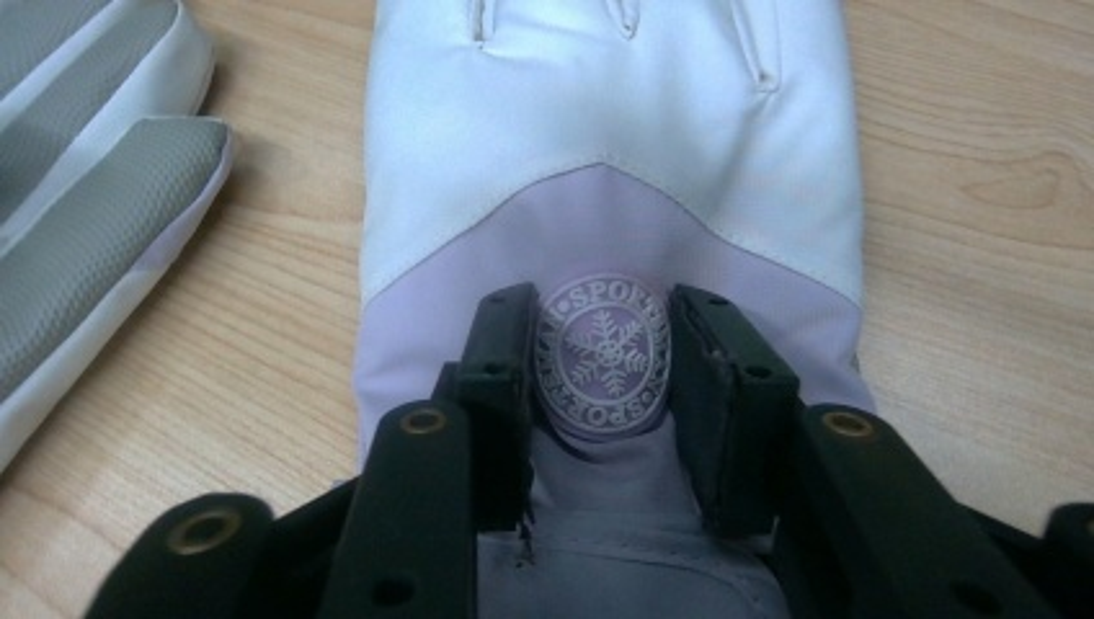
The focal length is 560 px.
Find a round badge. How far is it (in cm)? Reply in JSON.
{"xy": [602, 336], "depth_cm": 9.3}
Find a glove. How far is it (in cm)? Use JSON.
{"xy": [112, 163], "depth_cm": 13.2}
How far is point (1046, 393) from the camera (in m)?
0.116
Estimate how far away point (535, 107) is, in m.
0.100
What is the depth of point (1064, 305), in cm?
12.2
